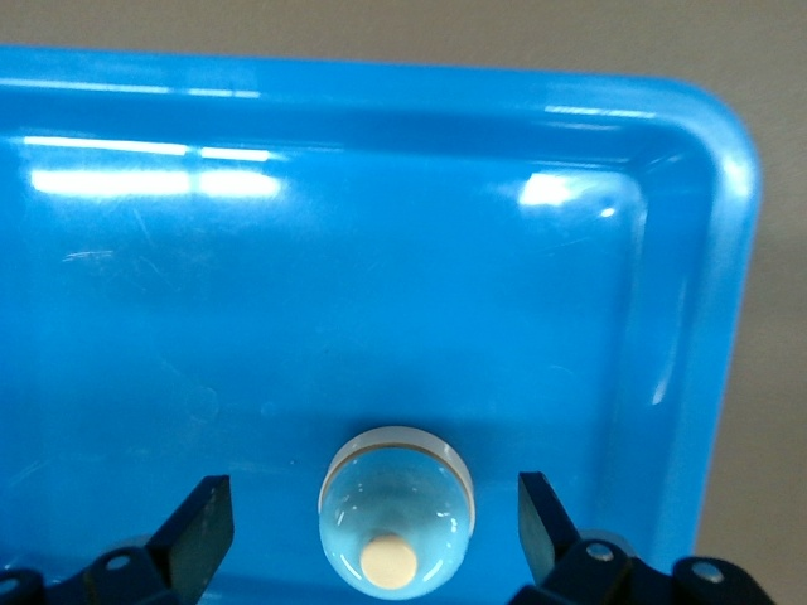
the cream button seen at (x=388, y=565) distance from fingertips ... 3.0 centimetres.
in-plane offset from the gripper axis to the blue tray seen at (x=726, y=252) ... Right 11.3 centimetres, then up 7.7 centimetres.
viewer distance to the blue tray seen at (x=726, y=252) ... 15.4 centimetres.
